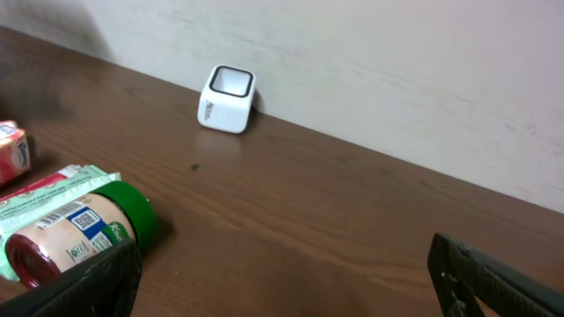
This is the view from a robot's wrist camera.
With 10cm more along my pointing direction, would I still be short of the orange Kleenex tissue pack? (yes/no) yes
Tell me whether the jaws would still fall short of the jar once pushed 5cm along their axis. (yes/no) yes
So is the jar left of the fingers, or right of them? The answer is left.
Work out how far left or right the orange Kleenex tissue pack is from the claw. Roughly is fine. 27cm to the left, approximately.
